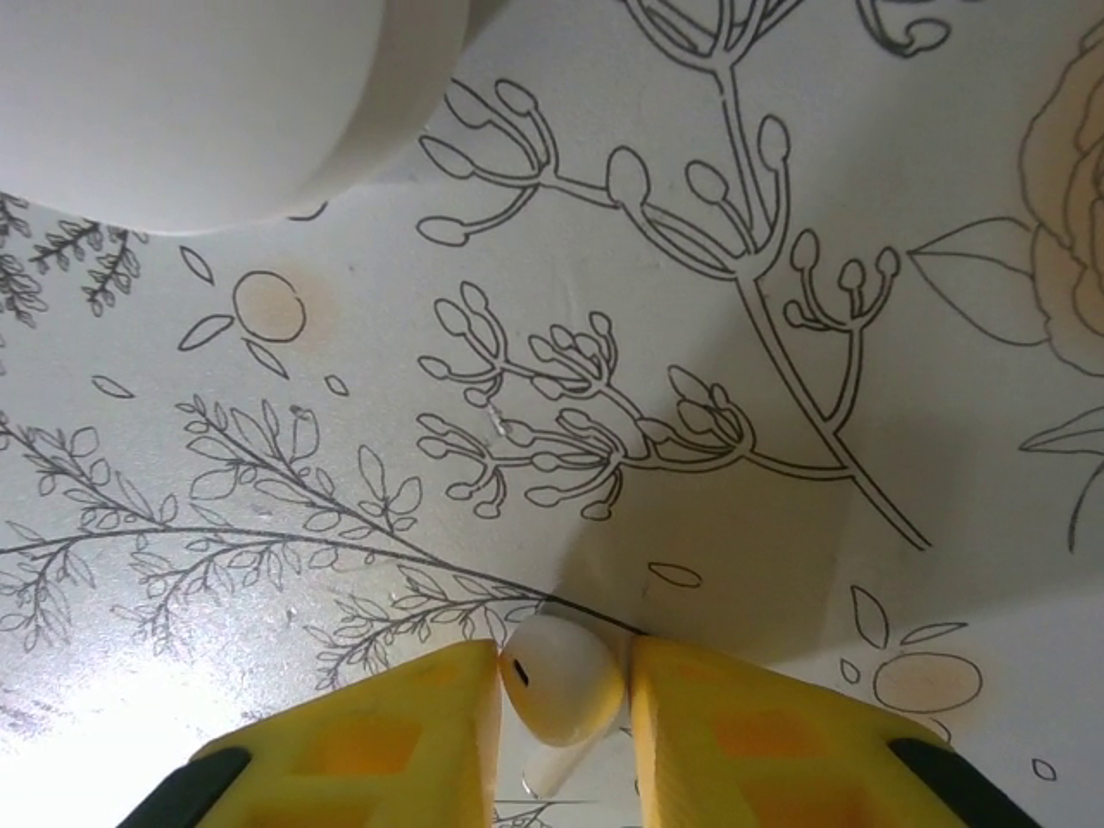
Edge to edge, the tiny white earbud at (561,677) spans 0.6 inches.
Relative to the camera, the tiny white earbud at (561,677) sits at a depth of 3.4 inches.
